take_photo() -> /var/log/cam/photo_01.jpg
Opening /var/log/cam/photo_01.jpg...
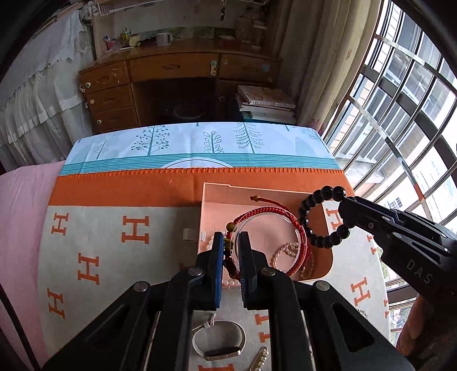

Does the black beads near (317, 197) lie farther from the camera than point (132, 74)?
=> No
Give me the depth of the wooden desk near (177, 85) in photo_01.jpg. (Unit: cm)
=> 93.0 cm
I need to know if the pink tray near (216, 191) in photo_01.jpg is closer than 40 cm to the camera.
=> Yes
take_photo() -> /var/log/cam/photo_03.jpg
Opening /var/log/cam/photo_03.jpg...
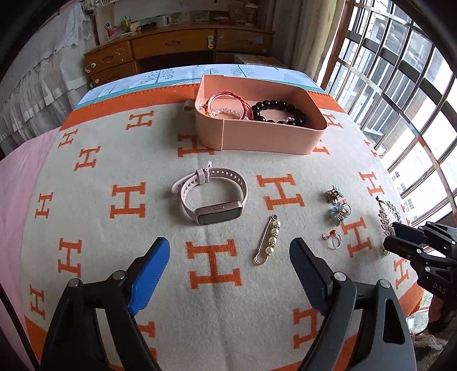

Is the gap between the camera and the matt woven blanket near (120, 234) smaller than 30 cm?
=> Yes
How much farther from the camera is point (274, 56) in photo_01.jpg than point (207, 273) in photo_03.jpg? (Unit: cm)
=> 59.3 cm
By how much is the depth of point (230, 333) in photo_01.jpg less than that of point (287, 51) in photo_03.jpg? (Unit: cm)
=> 51.6 cm
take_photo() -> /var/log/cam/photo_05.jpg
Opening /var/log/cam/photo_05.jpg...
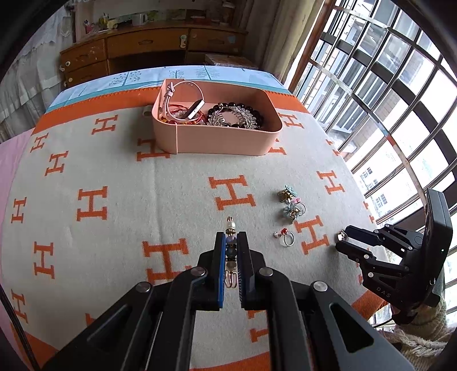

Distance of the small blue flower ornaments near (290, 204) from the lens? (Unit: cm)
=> 20.5 cm
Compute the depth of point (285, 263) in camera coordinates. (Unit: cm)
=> 17.6 cm
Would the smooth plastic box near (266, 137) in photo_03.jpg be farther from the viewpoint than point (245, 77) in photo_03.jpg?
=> No
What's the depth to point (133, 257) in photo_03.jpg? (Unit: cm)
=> 14.5 cm
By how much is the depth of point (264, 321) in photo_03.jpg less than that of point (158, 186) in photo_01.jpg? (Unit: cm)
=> 15.2 cm
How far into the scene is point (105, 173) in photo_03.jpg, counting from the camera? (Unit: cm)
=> 19.0 cm
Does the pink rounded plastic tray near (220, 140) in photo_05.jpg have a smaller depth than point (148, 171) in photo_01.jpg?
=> Yes
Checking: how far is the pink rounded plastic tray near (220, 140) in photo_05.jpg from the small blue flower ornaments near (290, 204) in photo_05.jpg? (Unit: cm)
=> 11.7 cm
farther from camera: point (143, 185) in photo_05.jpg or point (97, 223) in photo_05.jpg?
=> Point (143, 185) in photo_05.jpg
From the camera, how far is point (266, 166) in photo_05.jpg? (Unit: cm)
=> 24.0 cm
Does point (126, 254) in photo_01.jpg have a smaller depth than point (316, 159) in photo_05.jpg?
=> Yes
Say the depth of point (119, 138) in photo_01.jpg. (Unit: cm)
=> 33.4 cm
